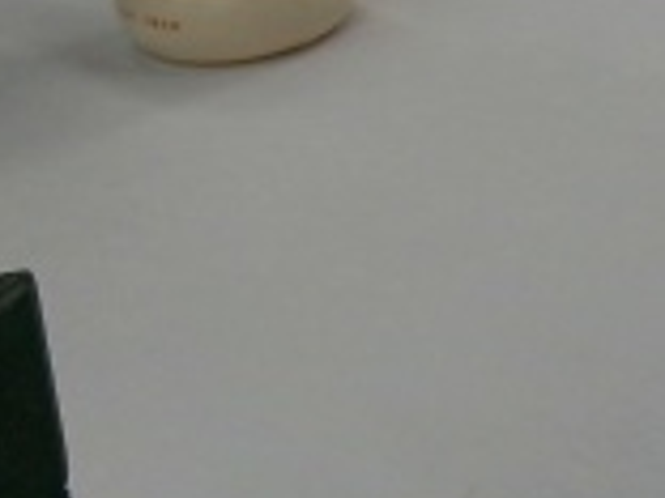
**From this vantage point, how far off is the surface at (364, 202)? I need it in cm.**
28.1 cm

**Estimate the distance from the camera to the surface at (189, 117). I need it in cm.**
35.4 cm

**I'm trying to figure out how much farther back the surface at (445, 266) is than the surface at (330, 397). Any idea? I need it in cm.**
3.8 cm

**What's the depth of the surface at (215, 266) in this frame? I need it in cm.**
26.5 cm

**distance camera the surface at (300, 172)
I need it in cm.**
30.3 cm

